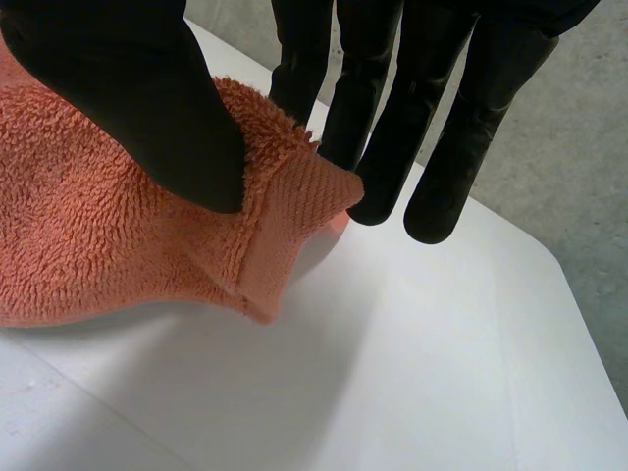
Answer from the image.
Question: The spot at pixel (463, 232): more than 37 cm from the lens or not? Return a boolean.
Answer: true

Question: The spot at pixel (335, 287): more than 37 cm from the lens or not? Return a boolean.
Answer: false

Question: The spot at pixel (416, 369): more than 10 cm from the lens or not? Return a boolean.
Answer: true

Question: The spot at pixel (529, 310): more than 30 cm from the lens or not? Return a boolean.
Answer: true

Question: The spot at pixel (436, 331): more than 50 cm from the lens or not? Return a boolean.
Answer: false

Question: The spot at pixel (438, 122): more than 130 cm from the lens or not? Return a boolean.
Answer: false

